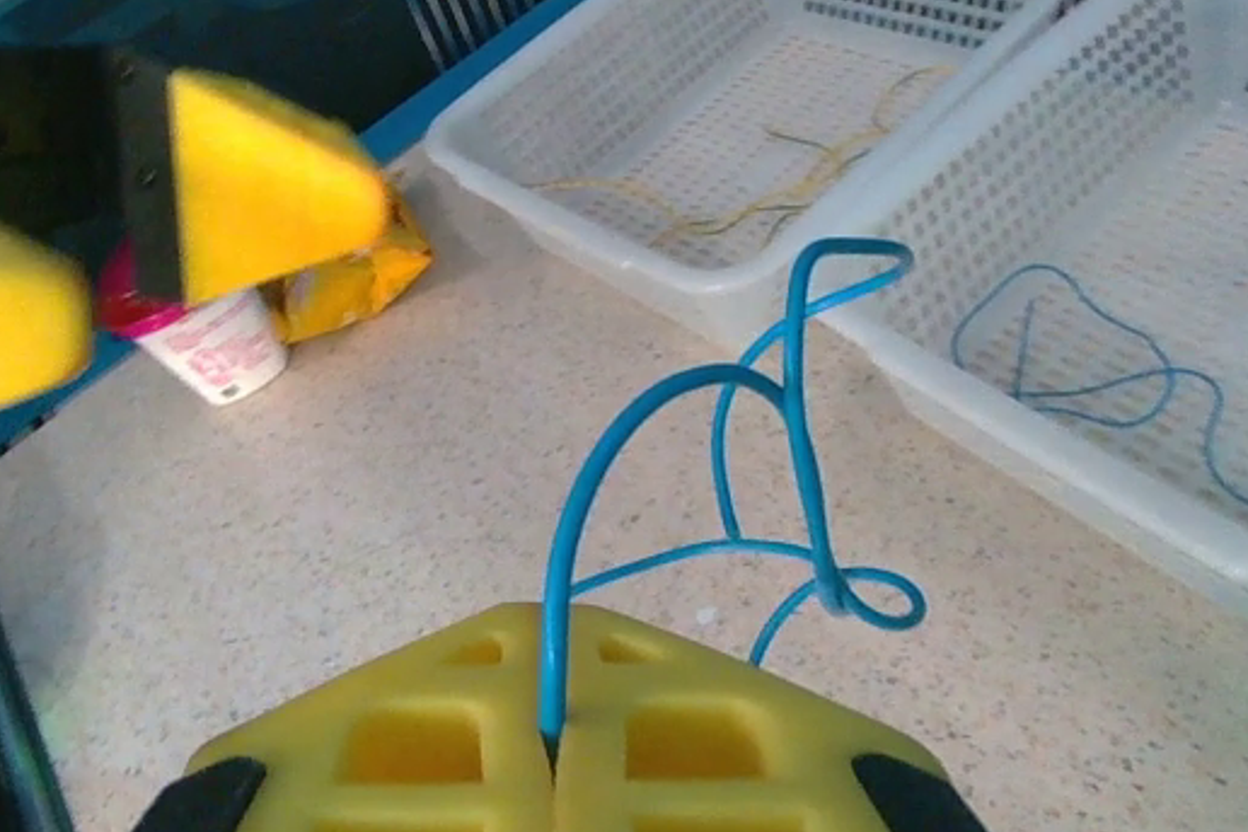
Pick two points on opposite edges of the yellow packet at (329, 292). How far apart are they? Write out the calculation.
Real size: about 11.3 cm
Opposite edges: (278, 332), (416, 227)
Apparent size = sqrt((416 - 278)^2 + (332 - 227)^2) = 173 px
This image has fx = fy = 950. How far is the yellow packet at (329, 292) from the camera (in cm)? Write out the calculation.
Depth = focal length * real size / apparent size = 950 * 11.3 / 173 = 62.1 cm
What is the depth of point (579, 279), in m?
0.608
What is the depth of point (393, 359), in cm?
60.9
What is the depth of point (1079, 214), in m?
0.500
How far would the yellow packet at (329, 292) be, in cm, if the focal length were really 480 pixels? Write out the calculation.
Depth = focal length * real size / apparent size = 480 * 11.3 / 173 = 31.4 cm
